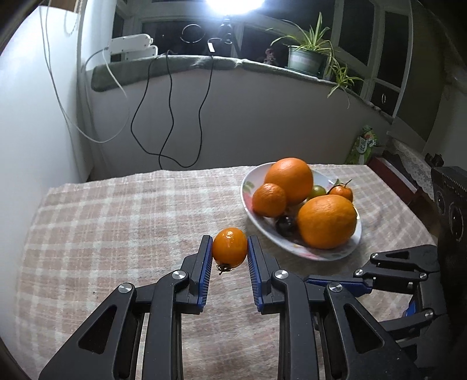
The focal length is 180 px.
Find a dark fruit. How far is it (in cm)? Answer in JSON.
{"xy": [286, 226], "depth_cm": 19.1}
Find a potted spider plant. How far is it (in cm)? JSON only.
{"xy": [308, 57], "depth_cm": 48.1}
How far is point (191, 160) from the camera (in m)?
0.59
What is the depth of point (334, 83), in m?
0.52
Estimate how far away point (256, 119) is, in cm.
56.3
